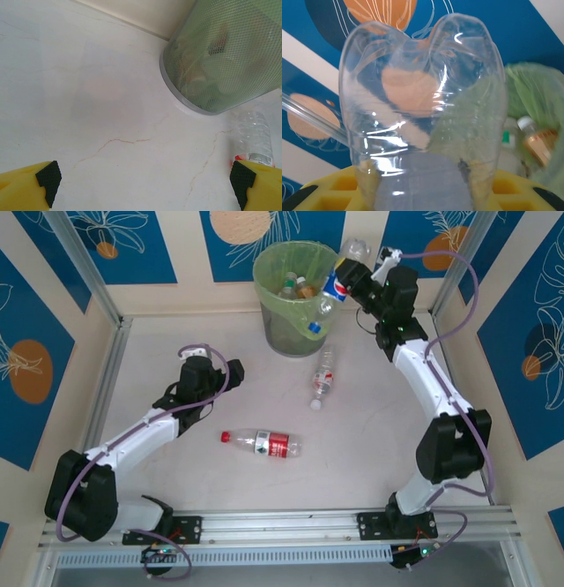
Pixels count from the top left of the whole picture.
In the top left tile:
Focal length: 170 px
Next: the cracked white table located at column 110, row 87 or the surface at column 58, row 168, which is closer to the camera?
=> the surface at column 58, row 168
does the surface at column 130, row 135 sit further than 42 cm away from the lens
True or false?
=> false
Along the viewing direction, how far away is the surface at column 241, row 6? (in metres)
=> approximately 0.216 m
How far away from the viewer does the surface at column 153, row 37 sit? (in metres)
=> approximately 0.436 m
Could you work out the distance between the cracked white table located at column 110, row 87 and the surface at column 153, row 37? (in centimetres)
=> approximately 20.6 cm
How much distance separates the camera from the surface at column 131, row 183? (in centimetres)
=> approximately 25.1 cm
